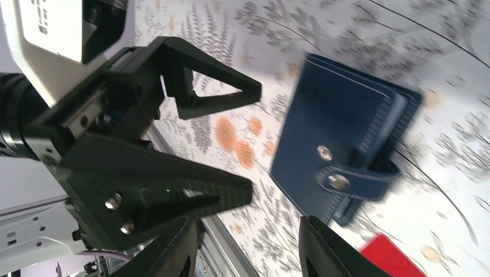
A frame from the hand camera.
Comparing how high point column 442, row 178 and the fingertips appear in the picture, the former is higher.
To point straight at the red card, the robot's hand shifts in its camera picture down.
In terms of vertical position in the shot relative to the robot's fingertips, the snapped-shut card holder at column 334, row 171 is further up.
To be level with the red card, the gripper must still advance 4.8 cm.
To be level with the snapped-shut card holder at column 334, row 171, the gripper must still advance 4.7 cm.
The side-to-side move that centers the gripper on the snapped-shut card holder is 4.6 cm to the right.
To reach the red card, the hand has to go right.
